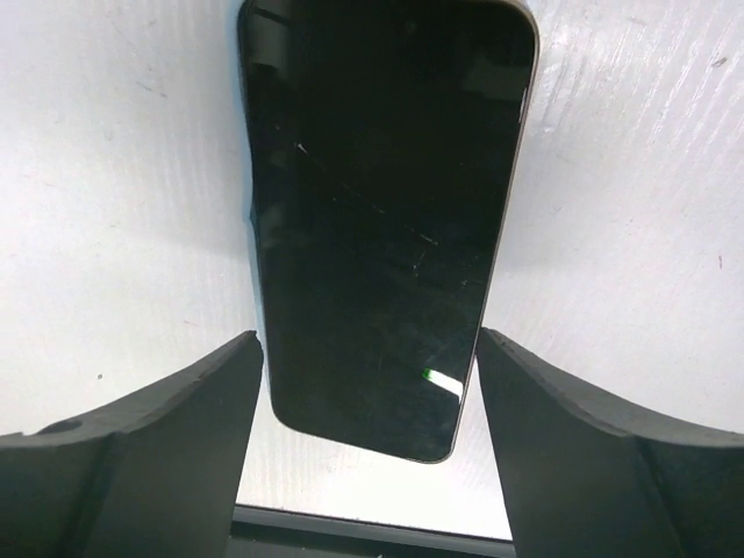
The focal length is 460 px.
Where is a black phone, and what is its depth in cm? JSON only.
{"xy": [386, 104], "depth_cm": 11.9}
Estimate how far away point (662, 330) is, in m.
0.176
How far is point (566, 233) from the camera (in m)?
0.155
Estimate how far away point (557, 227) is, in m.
0.154
